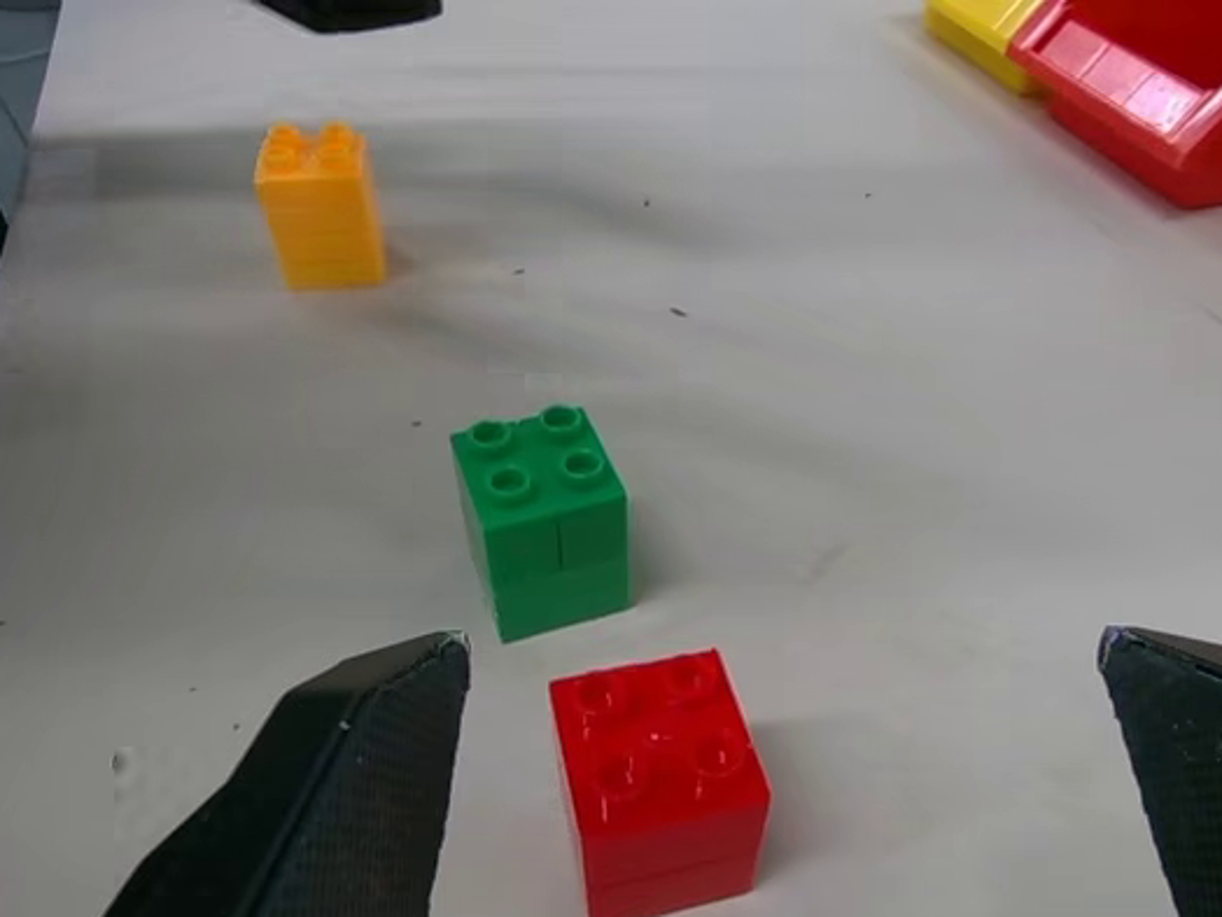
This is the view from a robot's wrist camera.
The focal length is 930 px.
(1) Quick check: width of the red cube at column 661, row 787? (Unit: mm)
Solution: 31 mm
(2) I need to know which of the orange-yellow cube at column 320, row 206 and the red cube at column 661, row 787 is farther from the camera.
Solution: the orange-yellow cube
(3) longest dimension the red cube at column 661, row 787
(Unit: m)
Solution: 0.045 m
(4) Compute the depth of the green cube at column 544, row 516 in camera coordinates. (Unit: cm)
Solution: 18.3 cm
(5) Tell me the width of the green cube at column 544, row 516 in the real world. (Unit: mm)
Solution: 32 mm
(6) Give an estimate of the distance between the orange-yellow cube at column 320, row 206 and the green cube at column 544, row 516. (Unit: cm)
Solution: 15.5 cm
